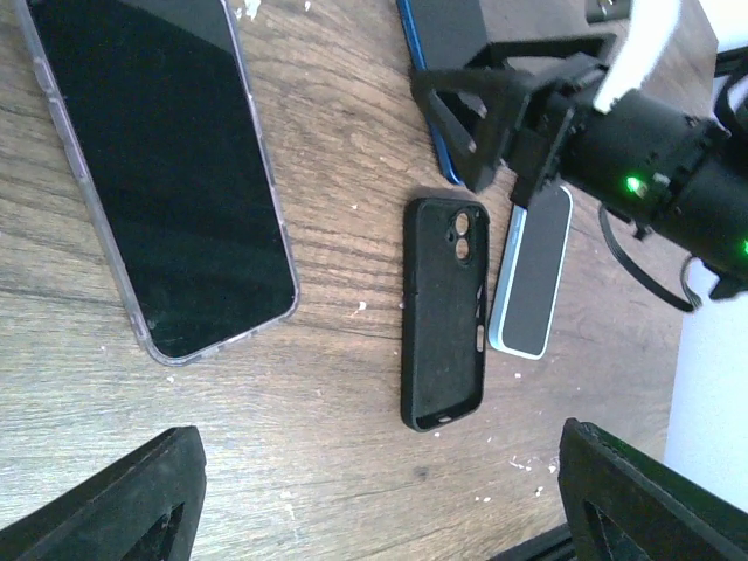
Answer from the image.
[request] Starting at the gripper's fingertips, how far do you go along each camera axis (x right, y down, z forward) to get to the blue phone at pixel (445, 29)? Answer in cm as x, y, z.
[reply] (4.1, -19.4, 19.0)
